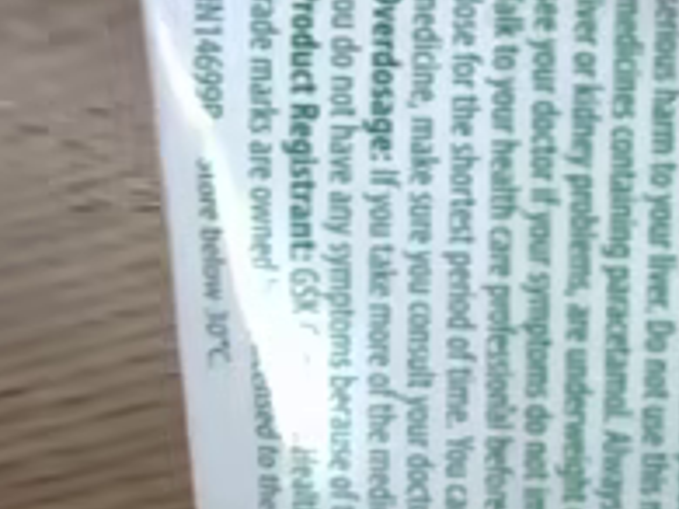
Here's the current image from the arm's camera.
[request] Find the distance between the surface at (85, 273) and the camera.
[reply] I'd estimate 109 mm.
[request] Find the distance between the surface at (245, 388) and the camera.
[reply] I'd estimate 68 mm.
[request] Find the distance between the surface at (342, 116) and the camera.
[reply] I'd estimate 64 mm.
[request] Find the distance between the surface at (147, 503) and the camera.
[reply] I'd estimate 112 mm.
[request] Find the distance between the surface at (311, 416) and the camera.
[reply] I'd estimate 68 mm.
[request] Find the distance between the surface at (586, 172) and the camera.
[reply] I'd estimate 62 mm.
